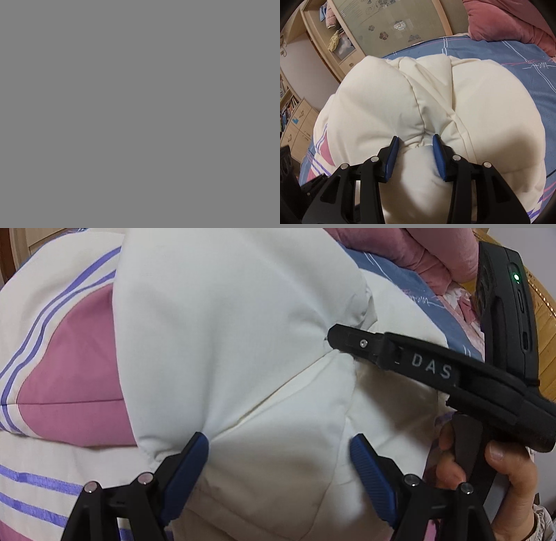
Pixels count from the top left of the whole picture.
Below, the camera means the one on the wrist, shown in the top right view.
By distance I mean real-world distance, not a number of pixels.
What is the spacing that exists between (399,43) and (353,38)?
0.447m

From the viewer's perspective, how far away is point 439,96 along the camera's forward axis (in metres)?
0.115

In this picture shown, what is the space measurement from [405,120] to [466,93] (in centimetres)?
8.6

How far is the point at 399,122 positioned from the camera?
0.116 metres

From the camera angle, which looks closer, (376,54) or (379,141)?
(379,141)

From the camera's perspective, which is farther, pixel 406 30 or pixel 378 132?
pixel 406 30

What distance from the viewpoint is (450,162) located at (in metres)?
0.076

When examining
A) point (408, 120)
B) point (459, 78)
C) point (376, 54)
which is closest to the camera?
point (408, 120)

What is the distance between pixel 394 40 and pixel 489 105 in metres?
0.868

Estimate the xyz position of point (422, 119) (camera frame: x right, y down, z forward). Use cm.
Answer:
(0.6, 0.8, 11.2)

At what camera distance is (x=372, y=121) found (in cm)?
12.4

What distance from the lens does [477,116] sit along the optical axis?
0.104m

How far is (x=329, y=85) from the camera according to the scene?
1481 millimetres

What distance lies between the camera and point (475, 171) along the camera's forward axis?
0.065 meters

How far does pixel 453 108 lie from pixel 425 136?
0.160 feet

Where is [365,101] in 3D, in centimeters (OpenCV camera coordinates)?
(-6.7, -1.4, 12.7)

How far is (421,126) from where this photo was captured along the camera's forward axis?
11.4 centimetres
